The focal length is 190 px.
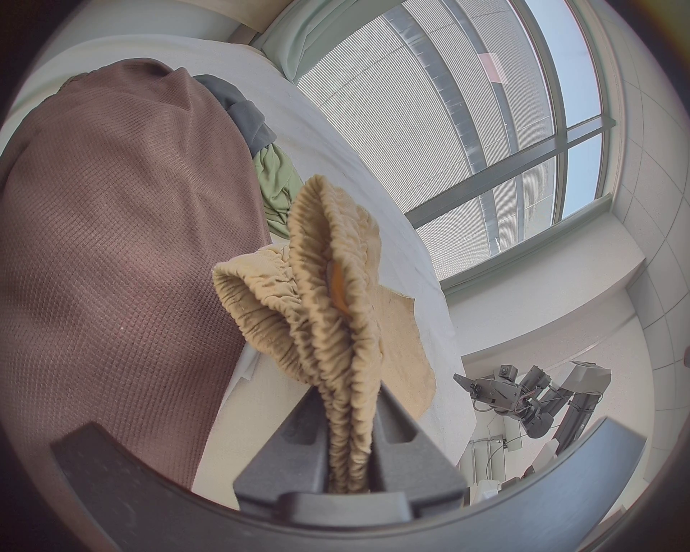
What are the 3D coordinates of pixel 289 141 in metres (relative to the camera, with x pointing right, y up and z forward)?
(-0.114, 0.279, 0.325)

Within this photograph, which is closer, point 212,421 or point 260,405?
point 212,421

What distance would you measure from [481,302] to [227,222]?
229.9 centimetres

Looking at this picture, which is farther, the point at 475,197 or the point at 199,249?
the point at 475,197

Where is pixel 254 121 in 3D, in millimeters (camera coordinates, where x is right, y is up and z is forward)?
(-111, 191, 174)

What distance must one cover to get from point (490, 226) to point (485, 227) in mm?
55

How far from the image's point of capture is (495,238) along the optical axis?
1.58 m

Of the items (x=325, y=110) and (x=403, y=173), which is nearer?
(x=325, y=110)

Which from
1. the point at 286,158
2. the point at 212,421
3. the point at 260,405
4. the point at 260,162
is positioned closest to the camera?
the point at 212,421

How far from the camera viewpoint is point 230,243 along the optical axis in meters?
0.13

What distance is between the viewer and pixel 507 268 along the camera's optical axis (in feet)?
5.40

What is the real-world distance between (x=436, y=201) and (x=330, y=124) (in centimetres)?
103.4

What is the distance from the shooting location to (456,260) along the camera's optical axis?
1829 mm

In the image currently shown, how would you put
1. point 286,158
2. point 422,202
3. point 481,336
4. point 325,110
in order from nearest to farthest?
point 286,158 < point 325,110 < point 422,202 < point 481,336

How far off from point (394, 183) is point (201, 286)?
1446 mm

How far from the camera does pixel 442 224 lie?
1.49 m

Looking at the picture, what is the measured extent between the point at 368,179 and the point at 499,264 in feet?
5.75

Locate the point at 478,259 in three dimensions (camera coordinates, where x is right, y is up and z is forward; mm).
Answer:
(1493, 192, 1808)

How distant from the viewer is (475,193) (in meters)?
1.18

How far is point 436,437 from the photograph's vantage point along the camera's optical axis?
0.33 metres

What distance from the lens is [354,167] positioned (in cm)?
71.2

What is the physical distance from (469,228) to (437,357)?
4.852 feet

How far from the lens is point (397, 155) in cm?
109.4
